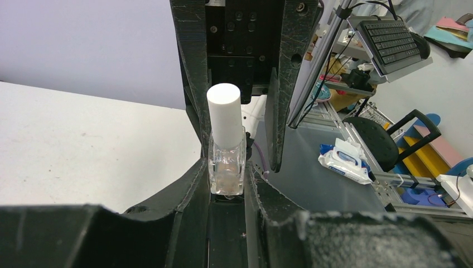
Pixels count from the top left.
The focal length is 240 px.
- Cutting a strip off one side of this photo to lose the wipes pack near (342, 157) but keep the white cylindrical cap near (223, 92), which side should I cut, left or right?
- Right
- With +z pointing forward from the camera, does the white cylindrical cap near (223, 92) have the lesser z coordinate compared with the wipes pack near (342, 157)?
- Yes
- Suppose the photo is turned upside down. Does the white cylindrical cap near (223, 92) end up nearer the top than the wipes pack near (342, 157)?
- No
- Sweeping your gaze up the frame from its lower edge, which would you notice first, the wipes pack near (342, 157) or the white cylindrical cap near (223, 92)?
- The wipes pack
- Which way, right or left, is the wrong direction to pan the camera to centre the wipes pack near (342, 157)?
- Left
